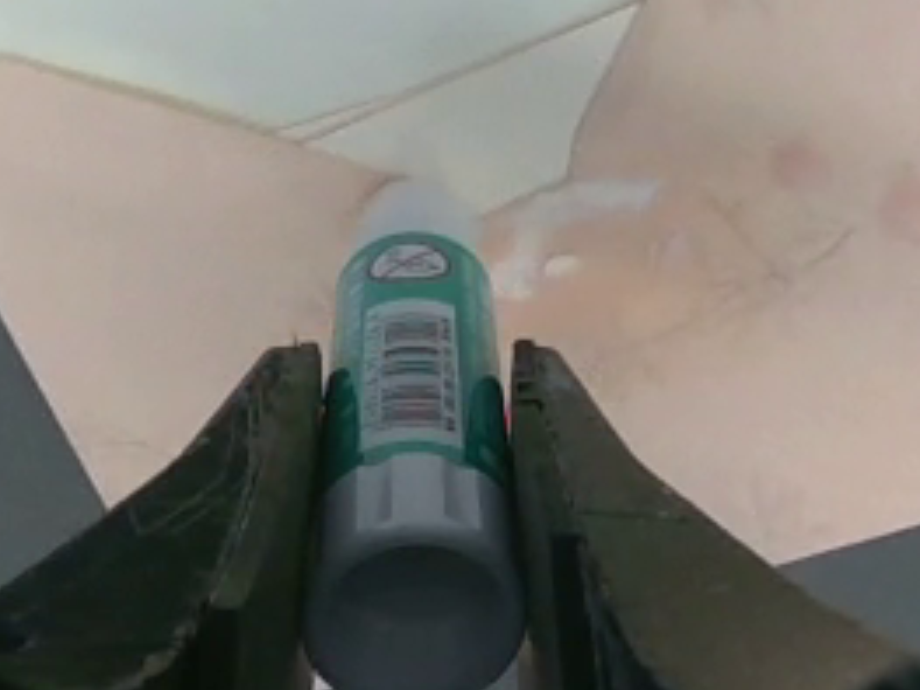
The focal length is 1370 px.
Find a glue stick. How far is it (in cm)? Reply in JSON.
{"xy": [418, 593], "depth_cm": 11.8}
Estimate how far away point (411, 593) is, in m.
0.12
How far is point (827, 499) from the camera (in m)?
0.18
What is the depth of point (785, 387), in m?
0.18
